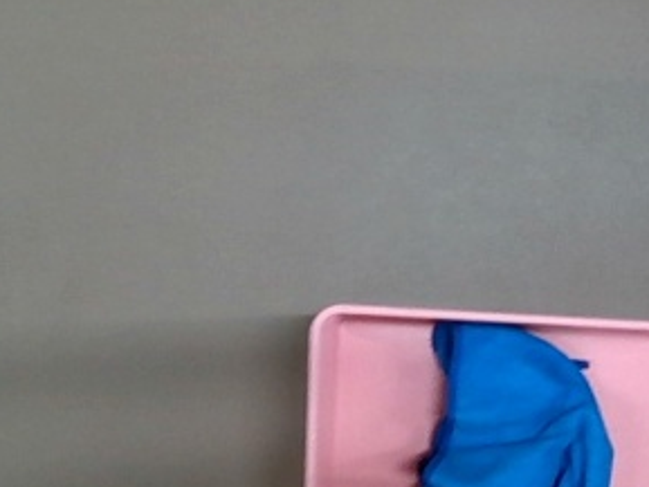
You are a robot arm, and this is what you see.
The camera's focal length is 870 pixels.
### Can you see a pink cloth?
No

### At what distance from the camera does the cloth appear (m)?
Approximately 0.493m

